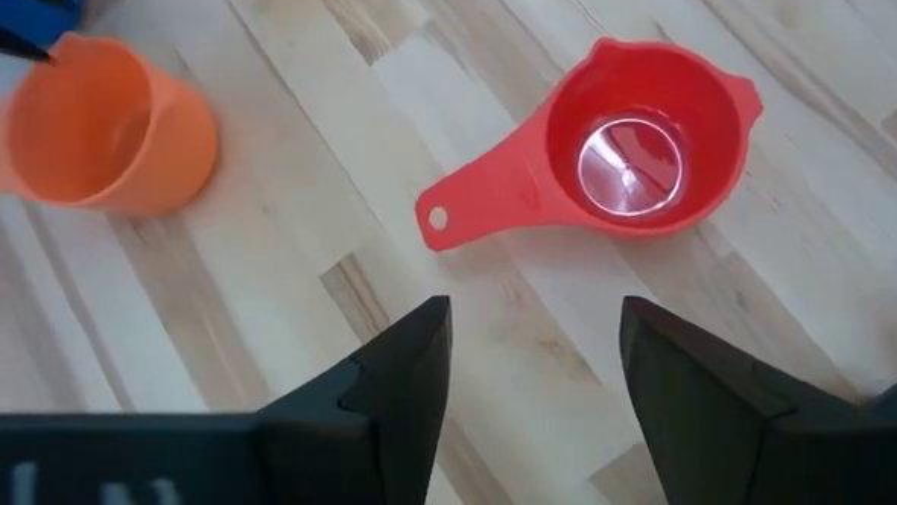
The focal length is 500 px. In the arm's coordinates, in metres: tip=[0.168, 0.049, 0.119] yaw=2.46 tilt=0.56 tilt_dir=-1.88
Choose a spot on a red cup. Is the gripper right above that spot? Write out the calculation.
Red cup: pixel (619, 163)
Where the gripper would land: (576, 318)
Gap right in the image ≈ 0.022 m
Gap up in the image ≈ 0.074 m
Image right, in the arm's axes = (cos(yaw), sin(yaw)) = (cos(2.46), sin(2.46)) = (-0.777, 0.630)
Image up, in the arm's axes = (-sin(yaw), cos(yaw)) = (-0.630, -0.777)
Move = gap right * image right + gap up * image up = 0.022 * (-0.777, 0.630) + 0.074 * (-0.630, -0.777) = (-0.064, -0.044) m
Target = tip + move = (0.168, 0.049) + (-0.064, -0.044) = (0.104, 0.005) m
Distance to move = sqrt((-0.064)^2 + (-0.044)^2) = 0.078 m
Lined up (within 0.02 m)? 0.078 >= 0.02, so no
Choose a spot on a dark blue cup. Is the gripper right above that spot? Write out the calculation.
Dark blue cup: pixel (38, 20)
Where the gripper would land: (576, 318)
Gap right in the image ≈ -0.303 m
Gap up in the image ≈ 0.170 m
Image right, in the arm's axes = (cos(yaw), sin(yaw)) = (cos(2.46), sin(2.46)) = (-0.777, 0.630)
Image up, in the arm's axes = (-sin(yaw), cos(yaw)) = (-0.630, -0.777)
Move = gap right * image right + gap up * image up = -0.303 * (-0.777, 0.630) + 0.170 * (-0.630, -0.777) = (0.128, -0.323) m
Target = tip + move = (0.168, 0.049) + (0.128, -0.323) = (0.296, -0.274) m
Distance to move = sqrt(0.128^2 + (-0.323)^2) = 0.347 m
Lined up (within 0.02 m)? 0.347 >= 0.02, so no
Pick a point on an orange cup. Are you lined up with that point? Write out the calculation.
Orange cup: pixel (110, 142)
Where the gripper would land: (576, 318)
Gap right in the image ≈ -0.261 m
Gap up in the image ≈ 0.098 m
Image right, in the arm's axes = (cos(yaw), sin(yaw)) = (cos(2.46), sin(2.46)) = (-0.777, 0.630)
Image up, in the arm's axes = (-sin(yaw), cos(yaw)) = (-0.630, -0.777)
Move = gap right * image right + gap up * image up = -0.261 * (-0.777, 0.630) + 0.098 * (-0.630, -0.777) = (0.141, -0.241) m
Target = tip + move = (0.168, 0.049) + (0.141, -0.241) = (0.309, -0.192) m
Distance to move = sqrt(0.141^2 + (-0.241)^2) = 0.279 m
Lined up (within 0.02 m)? 0.279 >= 0.02, so no
